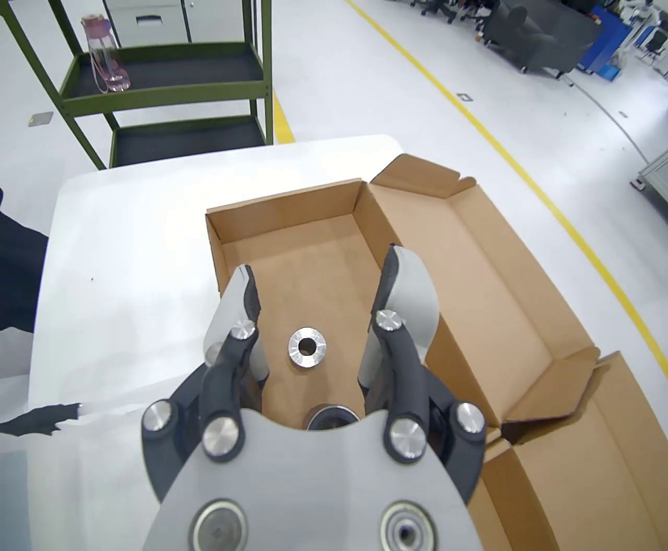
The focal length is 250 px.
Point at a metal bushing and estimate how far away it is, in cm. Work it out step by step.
Location: (307, 347)
Edge pixels: (296, 331), (317, 364)
Apparent span = sqrt((317 - 296)^2 + (364 - 331)^2) = 39 px
Real span: about 4.3 cm
Distance from the camera = focal length * real span / apparent span = 250 * 4.3 / 39 = 27.6 cm
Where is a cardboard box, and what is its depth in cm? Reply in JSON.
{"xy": [511, 349], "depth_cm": 28.9}
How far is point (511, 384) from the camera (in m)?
0.25
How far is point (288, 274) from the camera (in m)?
0.33
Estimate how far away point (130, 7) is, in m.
1.08
